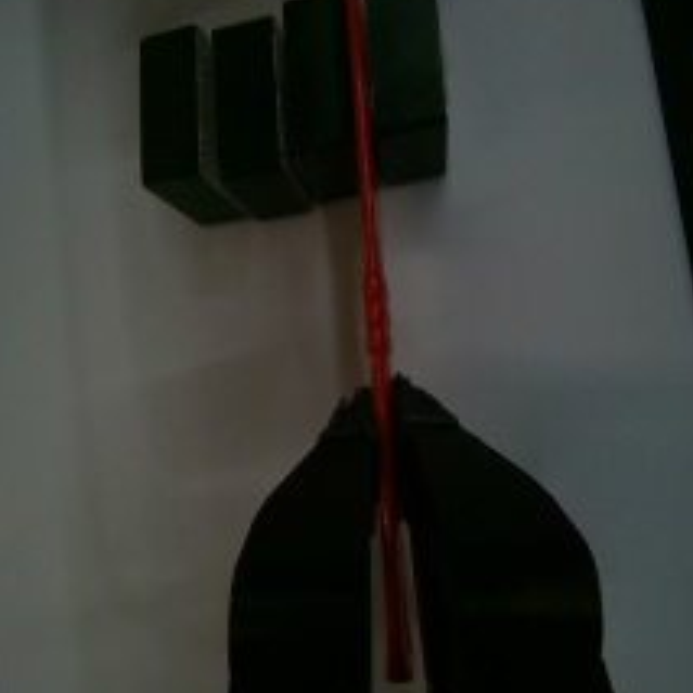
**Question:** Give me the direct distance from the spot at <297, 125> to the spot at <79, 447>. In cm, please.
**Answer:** 12.7cm

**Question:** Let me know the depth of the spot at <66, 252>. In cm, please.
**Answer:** 20.9cm

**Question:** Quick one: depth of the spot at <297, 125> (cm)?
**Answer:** 15.4cm

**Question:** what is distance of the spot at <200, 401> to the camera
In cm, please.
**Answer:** 19.1cm

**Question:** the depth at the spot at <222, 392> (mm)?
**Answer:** 190mm

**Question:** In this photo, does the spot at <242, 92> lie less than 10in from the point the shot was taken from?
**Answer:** yes

